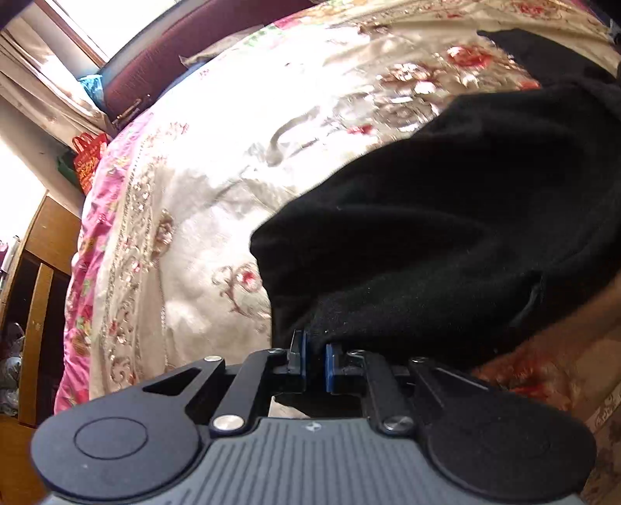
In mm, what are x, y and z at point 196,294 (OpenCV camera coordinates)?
(-128, 27, 302)

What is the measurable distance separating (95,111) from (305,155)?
80.60 inches

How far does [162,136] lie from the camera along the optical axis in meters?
0.60

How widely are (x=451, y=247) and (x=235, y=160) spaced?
0.31m

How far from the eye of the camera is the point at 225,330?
0.875ft

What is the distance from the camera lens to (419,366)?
86mm

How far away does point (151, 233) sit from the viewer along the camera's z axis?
0.39 metres

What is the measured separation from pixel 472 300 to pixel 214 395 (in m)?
0.12

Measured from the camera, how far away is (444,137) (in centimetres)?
18.5

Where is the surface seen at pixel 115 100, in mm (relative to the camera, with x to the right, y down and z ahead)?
(-1373, -1186, 1398)

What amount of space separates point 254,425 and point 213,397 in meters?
0.02

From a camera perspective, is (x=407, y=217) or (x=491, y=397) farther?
(x=407, y=217)

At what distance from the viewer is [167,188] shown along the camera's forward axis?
0.41 m

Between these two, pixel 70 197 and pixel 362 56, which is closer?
pixel 362 56

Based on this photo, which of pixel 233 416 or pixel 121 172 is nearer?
pixel 233 416

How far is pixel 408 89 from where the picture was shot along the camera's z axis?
1.078 feet

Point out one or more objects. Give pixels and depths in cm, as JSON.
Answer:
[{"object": "dark red headboard", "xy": [157, 63], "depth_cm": 135.4}, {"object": "black pants", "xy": [446, 241], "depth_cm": 16.2}, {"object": "cream floral bedspread", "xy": [217, 162], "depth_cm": 38.1}]

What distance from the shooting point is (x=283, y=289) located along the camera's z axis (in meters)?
0.21
